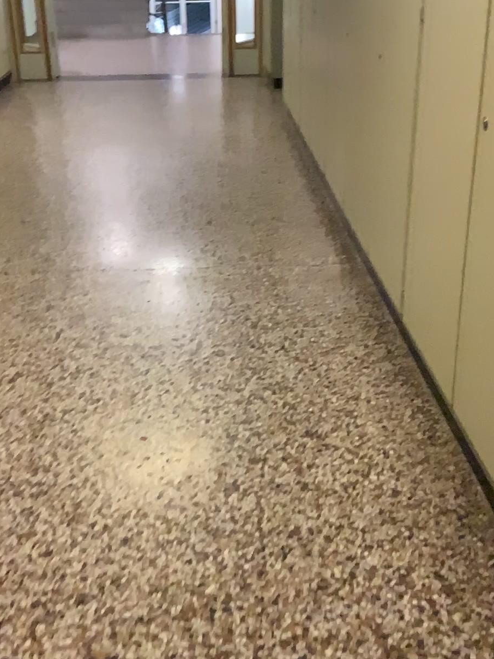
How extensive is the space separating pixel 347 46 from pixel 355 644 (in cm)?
282

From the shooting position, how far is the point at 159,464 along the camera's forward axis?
2520mm

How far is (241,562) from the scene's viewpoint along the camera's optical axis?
212 cm

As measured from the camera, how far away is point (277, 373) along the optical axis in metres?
3.01

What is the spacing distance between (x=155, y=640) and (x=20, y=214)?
3.25m

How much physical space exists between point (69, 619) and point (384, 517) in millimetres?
832

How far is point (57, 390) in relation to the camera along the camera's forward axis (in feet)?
9.58

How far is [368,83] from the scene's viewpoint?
347cm

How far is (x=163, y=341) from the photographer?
10.7 feet

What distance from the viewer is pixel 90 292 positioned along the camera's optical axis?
3702 mm

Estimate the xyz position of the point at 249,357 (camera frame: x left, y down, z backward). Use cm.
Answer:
(-1, 10, -312)

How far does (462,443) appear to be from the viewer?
2516 mm

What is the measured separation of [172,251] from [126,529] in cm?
208

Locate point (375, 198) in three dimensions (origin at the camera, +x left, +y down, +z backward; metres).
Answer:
(-0.50, -0.51, -3.38)

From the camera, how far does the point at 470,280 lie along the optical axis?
2238mm

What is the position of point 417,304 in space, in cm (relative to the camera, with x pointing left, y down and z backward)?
(-56, -8, -287)
